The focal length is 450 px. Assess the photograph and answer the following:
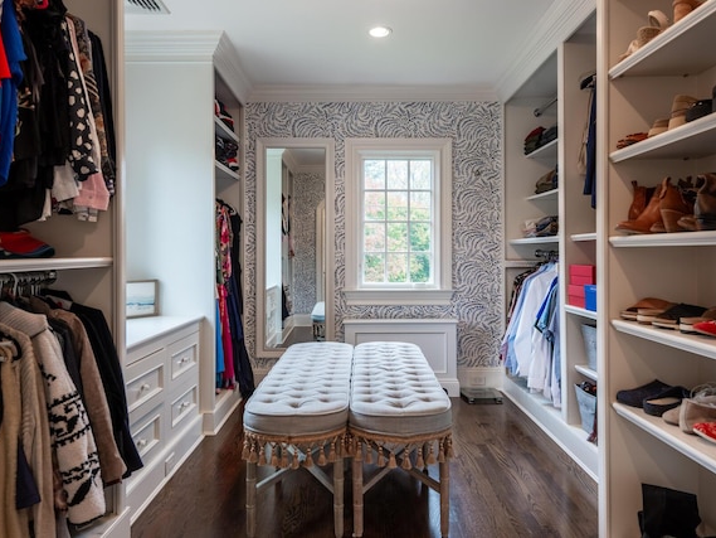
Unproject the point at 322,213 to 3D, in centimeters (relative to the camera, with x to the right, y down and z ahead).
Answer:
(-31, -48, 390)

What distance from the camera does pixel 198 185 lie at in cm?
289

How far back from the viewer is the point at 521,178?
3.76m

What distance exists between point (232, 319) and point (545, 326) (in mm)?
2177

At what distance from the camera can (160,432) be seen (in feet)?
7.54

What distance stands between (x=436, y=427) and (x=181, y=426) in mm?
1573

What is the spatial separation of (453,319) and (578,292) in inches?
52.6

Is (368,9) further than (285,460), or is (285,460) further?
(368,9)

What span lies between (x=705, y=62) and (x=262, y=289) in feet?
10.4

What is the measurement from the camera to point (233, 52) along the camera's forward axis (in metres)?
3.11

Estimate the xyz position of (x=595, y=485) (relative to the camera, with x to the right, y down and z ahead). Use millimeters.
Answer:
(1197, 1089, 2268)

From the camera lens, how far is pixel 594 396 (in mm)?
2494

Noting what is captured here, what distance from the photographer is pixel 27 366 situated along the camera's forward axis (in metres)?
1.17

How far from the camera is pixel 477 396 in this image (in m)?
3.62

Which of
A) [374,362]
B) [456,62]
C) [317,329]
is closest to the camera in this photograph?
[374,362]

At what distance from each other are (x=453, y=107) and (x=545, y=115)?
0.76 meters

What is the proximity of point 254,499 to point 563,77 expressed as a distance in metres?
2.80

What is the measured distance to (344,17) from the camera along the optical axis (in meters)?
2.67

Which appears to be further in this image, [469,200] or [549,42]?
[469,200]

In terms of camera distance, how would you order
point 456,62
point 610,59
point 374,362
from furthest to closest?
1. point 456,62
2. point 374,362
3. point 610,59

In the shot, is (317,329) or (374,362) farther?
(317,329)

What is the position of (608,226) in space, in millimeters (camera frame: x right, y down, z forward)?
(949, -162, 1708)

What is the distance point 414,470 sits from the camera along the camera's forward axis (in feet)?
6.37
